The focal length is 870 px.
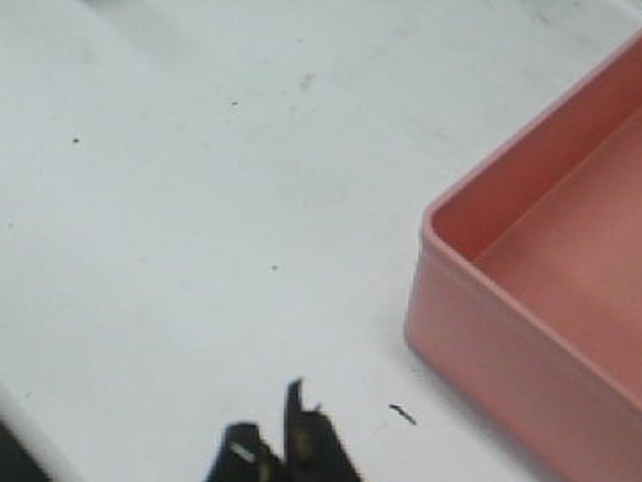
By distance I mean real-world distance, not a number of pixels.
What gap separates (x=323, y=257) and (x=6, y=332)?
168 millimetres

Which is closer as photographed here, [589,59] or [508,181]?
[508,181]

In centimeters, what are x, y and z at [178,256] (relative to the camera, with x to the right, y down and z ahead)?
(-7.6, 0.8, 46.0)

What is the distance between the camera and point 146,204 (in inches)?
18.69

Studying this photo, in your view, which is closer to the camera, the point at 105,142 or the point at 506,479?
the point at 506,479

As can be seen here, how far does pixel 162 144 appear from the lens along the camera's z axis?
1.635 ft

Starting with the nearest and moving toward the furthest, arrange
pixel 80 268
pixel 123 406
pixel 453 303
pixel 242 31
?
pixel 453 303 < pixel 123 406 < pixel 80 268 < pixel 242 31

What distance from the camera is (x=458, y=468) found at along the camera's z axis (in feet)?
1.368

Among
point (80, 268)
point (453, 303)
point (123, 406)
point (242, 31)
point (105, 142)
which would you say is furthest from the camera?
point (242, 31)

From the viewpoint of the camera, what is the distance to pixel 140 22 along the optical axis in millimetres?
547

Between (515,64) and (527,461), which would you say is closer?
(527,461)

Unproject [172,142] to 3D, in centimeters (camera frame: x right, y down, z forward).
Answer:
(-8.6, -5.7, 50.0)

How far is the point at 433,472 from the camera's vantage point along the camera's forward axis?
41.4 cm

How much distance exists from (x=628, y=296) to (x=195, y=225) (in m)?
0.233

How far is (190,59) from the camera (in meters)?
0.536

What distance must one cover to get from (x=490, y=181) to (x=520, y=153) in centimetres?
2.1

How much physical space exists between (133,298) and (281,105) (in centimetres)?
15.5

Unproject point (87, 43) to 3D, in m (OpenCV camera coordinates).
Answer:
(-0.144, -0.122, 0.533)

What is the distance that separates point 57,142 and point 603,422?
321mm

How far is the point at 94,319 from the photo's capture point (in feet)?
1.424

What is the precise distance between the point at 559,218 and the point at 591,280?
40mm

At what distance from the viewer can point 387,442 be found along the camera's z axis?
0.420 m

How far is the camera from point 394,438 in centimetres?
42.1
